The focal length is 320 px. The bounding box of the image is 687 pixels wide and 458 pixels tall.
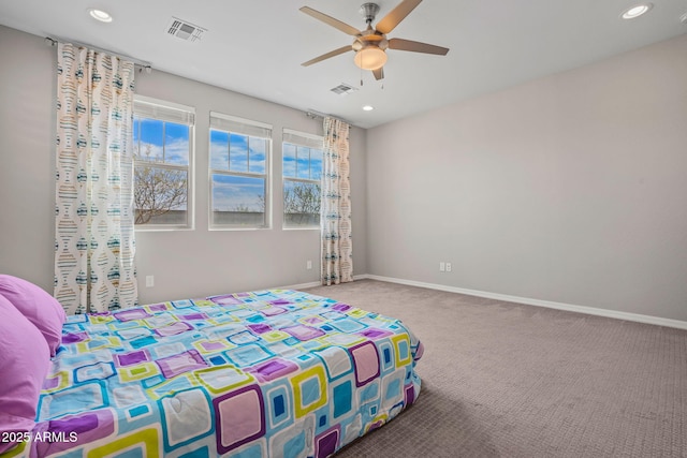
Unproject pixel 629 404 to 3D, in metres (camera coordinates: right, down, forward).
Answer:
(1.64, 1.01, 1.83)

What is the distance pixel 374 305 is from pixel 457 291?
1.55 meters

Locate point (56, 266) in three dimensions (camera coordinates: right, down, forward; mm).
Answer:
(-2769, 362, 3082)

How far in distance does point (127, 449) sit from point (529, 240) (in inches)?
175

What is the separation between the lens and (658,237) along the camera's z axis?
3.27 metres

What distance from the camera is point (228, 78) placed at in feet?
13.1

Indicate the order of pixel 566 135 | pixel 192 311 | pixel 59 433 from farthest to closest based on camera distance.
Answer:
pixel 566 135
pixel 192 311
pixel 59 433

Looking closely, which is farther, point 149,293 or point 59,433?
point 149,293

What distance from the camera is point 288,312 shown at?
210 centimetres

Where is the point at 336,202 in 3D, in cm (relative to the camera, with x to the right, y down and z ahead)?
(-12, -46, 548)

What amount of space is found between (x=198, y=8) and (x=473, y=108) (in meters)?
3.70

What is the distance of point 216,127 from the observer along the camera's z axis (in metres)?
4.25

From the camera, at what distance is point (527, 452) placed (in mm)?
1458

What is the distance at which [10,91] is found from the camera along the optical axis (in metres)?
2.99

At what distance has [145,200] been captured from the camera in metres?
3.84

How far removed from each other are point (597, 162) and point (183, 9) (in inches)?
177

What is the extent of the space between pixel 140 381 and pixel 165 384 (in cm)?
12

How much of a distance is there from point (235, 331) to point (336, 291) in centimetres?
315

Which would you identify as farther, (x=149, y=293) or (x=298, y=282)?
(x=298, y=282)

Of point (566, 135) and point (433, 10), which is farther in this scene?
point (566, 135)

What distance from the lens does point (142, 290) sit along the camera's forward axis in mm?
3656

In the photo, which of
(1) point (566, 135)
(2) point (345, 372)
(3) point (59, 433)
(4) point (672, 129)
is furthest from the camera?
(1) point (566, 135)

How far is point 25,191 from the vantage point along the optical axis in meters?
3.05
